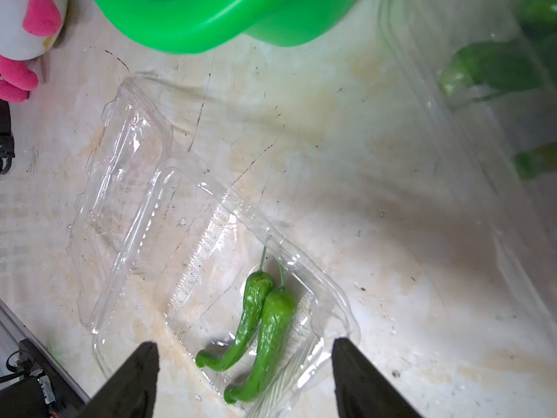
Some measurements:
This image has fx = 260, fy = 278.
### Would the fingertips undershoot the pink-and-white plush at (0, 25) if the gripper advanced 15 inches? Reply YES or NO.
NO

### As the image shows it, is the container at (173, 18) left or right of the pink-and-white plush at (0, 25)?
right

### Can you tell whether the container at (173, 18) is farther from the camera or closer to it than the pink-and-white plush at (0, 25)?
closer

